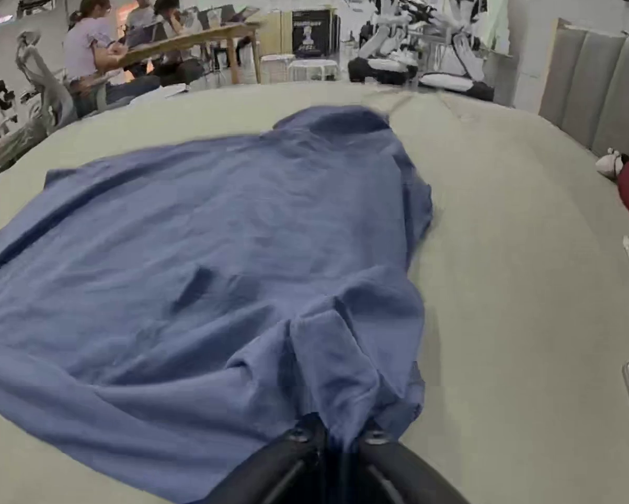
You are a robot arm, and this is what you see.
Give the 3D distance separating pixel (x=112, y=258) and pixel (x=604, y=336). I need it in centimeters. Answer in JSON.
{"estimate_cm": 41.4}
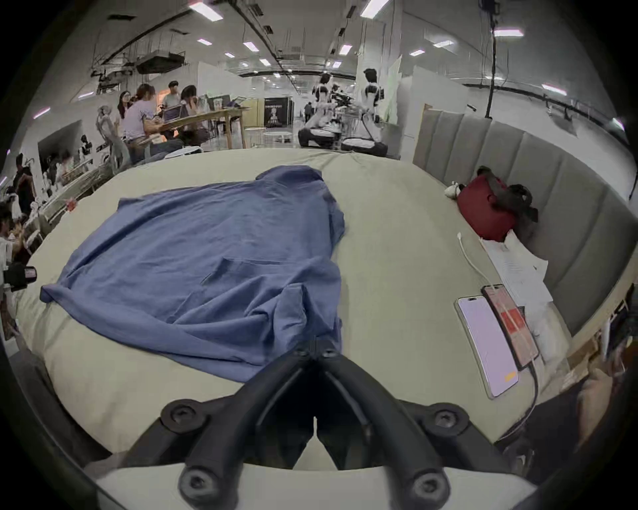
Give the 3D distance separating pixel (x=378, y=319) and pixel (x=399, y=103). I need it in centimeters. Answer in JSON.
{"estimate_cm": 360.3}
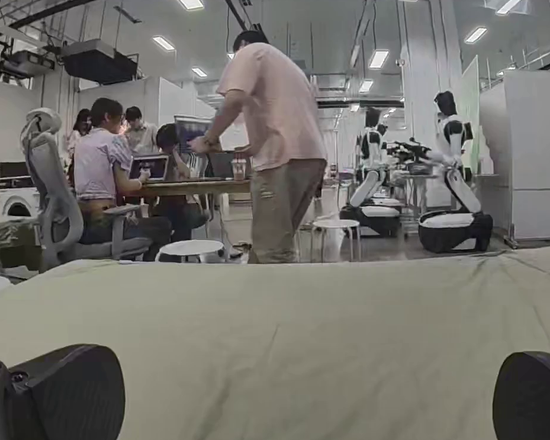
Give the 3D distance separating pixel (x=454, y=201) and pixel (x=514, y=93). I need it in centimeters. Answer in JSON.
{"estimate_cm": 135.5}
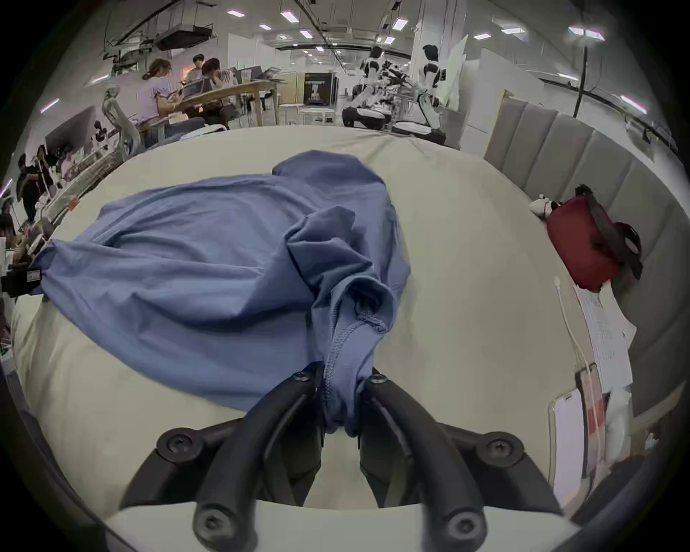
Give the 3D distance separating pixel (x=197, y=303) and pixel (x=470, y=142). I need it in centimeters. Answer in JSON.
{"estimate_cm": 316.6}
